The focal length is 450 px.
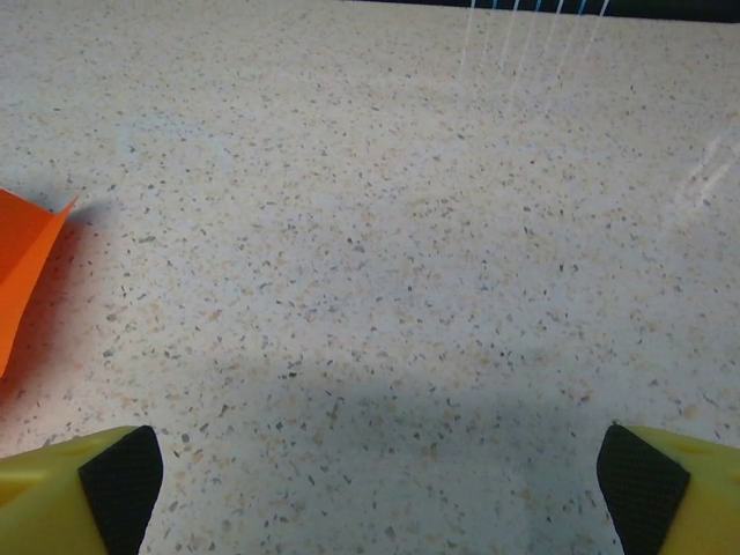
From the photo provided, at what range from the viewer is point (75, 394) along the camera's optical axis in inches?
6.63

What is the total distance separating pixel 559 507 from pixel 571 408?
0.037 m

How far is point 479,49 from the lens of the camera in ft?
1.112

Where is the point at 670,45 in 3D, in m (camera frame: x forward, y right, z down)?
(0.350, 0.233, -0.185)

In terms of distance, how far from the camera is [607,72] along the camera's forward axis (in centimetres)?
32.3

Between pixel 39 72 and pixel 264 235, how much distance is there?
22.9 centimetres

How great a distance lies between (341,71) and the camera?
0.314 m

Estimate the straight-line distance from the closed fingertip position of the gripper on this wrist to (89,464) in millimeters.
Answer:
52

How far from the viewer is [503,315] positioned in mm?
194

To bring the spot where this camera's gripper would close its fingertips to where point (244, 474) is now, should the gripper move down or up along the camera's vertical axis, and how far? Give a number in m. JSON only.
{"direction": "down", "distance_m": 0.031}

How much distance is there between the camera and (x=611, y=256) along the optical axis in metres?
0.216

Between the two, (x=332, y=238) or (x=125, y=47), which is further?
(x=125, y=47)

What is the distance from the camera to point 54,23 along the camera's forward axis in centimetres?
34.8

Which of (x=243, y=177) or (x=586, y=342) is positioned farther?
(x=243, y=177)

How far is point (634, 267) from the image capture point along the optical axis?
212 millimetres

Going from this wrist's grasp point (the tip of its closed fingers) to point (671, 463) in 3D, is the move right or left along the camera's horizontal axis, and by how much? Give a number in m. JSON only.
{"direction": "right", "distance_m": 0.047}

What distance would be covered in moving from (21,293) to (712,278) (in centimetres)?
30.5

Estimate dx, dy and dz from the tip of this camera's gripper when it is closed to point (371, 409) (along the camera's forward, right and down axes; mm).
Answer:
(75, -1, 13)

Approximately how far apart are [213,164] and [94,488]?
20.6 centimetres

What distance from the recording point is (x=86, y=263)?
206 millimetres

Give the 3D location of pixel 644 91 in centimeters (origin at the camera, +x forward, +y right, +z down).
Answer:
(30.8, 18.8, -13.1)

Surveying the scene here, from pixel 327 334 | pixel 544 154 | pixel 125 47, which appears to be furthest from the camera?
pixel 125 47

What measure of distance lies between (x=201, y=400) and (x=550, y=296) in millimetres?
152

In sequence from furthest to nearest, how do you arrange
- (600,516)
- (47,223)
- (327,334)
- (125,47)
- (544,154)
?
(125,47)
(544,154)
(47,223)
(327,334)
(600,516)

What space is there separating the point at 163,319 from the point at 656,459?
6.97 inches

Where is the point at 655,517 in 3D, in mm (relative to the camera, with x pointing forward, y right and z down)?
(76, 48, 40)

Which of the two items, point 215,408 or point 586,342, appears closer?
point 215,408
